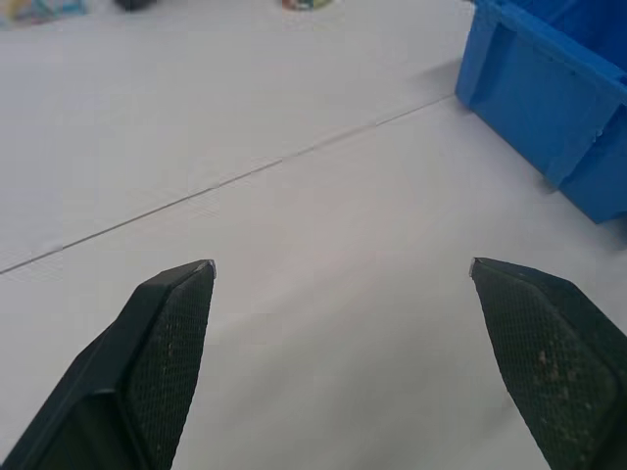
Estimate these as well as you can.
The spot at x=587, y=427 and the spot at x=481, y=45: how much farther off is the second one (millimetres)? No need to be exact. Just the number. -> 186
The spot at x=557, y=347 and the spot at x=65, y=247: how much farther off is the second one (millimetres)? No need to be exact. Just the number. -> 159
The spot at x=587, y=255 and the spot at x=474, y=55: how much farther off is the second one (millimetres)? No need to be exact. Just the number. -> 40
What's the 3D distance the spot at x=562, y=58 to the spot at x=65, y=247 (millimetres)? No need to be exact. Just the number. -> 299
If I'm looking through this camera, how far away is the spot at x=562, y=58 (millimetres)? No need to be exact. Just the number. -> 204
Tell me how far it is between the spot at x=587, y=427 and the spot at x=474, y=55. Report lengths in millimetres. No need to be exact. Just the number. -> 254
